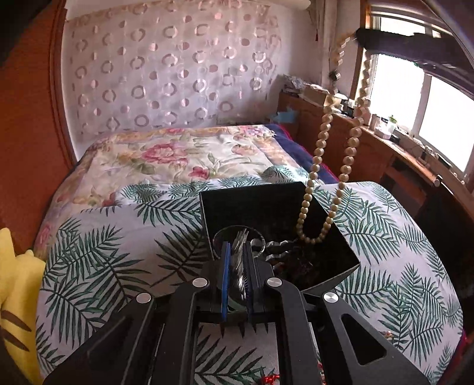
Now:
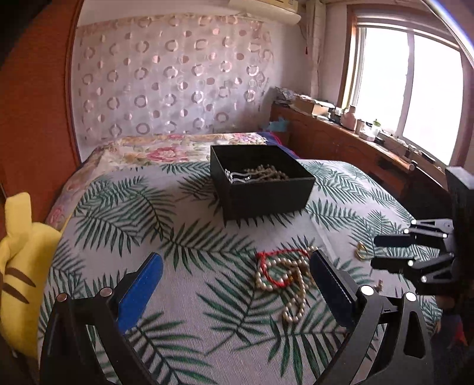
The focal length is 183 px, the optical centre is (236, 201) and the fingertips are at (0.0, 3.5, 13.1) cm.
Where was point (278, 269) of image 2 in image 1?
out of view
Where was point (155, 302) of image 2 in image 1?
out of view
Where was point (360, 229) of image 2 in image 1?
[391, 304]
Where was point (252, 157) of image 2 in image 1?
[261, 202]
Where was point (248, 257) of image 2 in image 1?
[251, 380]
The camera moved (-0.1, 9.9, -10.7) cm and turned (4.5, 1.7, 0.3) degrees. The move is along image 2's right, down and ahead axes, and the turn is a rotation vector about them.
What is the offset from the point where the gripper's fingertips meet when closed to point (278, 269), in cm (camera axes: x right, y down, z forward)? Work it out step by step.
In image 1: out of view, so can't triangulate
Depth by eye ≈ 18.4 cm
Right of the camera ≈ 4.5 cm
Down from the camera ≈ 7.3 cm
From the fingertips = (right, down, depth) - fingertips = (4.5, 7.3, 18.4) - (0.0, 3.5, 13.1) = (4.5, 3.8, 5.3) cm
Would the fingertips close on that exact spot? no
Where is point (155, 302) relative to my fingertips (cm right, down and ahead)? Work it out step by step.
In image 1: out of view, so can't triangulate
Depth by eye ≈ 13.7 cm
Right of the camera ≈ -7.5 cm
Down from the camera ≈ 9.3 cm
From the fingertips = (right, down, depth) - fingertips = (-7.5, 9.3, 13.7) - (0.0, 3.5, 13.1) = (-7.5, 5.8, 0.6) cm
Would the fingertips close on that exact spot? no
